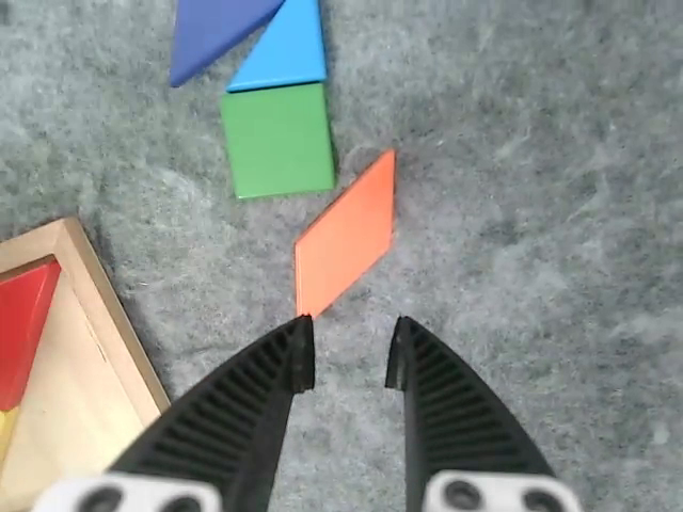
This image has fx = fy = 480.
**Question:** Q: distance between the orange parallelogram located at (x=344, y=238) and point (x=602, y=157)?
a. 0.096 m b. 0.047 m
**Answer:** a

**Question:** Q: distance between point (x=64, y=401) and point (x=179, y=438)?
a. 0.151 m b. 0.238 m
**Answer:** a

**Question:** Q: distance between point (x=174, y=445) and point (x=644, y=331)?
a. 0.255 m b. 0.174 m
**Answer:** b

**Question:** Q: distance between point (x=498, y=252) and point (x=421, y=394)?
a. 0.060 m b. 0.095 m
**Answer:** b

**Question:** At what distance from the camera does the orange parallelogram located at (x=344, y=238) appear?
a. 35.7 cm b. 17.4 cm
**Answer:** b

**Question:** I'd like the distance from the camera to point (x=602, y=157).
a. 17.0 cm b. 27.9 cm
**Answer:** a

